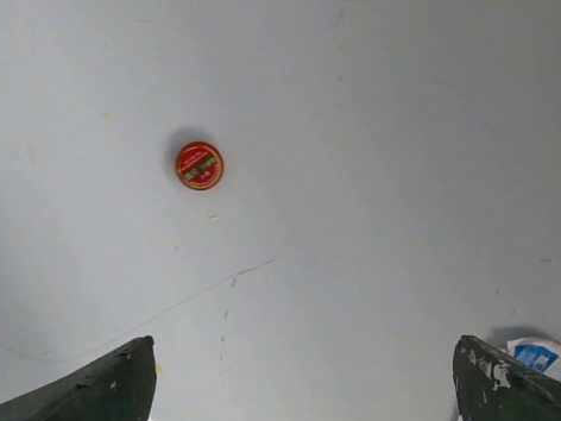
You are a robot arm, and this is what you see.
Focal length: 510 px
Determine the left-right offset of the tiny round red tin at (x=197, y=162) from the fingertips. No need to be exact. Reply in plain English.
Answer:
My estimate is 6 cm left.
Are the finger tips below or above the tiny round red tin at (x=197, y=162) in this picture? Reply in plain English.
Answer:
In the picture, the finger tips are below the tiny round red tin at (x=197, y=162).
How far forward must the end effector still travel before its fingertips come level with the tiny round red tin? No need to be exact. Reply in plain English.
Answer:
About 15 cm.
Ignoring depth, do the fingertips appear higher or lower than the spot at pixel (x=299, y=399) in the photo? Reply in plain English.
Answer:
The fingertips are higher in the photo.
